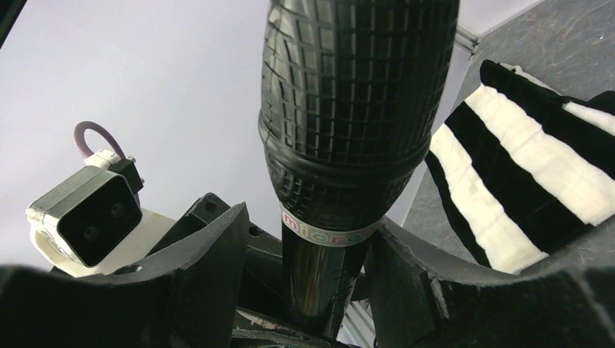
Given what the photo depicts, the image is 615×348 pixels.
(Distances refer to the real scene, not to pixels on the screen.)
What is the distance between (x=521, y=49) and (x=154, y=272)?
2.396ft

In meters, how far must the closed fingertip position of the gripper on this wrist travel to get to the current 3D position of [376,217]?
0.06

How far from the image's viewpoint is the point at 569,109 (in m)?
0.37

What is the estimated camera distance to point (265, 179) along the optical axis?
73.2 cm

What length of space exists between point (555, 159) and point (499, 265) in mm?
146

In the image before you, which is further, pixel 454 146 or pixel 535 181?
pixel 454 146

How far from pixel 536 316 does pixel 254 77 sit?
29.02 inches

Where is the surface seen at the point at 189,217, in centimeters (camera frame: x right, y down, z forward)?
(-7.2, 2.6, 19.5)

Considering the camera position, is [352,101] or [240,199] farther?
[240,199]

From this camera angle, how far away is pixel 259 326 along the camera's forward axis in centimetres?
15.1

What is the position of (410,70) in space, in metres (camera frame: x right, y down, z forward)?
(0.020, -0.020, 0.059)

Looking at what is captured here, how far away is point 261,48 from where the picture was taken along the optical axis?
0.72m

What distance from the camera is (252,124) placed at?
2.368ft

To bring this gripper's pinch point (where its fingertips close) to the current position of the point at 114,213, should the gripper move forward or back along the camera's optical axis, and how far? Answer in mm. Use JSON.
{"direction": "forward", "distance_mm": 27}

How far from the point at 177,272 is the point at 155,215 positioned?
0.15m

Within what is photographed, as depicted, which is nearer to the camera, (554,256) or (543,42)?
(554,256)

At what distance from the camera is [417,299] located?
0.242ft

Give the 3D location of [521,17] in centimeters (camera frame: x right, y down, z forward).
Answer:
(44.2, -32.5, 63.8)

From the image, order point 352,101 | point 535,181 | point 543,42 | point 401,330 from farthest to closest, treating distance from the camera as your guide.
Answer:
point 543,42
point 535,181
point 401,330
point 352,101

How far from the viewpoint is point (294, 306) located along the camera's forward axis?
5.49 inches

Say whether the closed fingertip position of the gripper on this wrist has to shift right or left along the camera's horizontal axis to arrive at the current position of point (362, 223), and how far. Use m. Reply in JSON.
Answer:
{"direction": "right", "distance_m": 0.018}

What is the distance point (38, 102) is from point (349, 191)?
801mm

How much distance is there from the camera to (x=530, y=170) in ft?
1.33

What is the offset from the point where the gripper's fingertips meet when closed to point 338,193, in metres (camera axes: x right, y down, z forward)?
(0.010, -0.012, -0.072)

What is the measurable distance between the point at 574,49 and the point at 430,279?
1.956ft

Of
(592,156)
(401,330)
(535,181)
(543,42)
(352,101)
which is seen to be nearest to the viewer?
(352,101)

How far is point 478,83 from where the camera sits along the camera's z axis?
677 mm
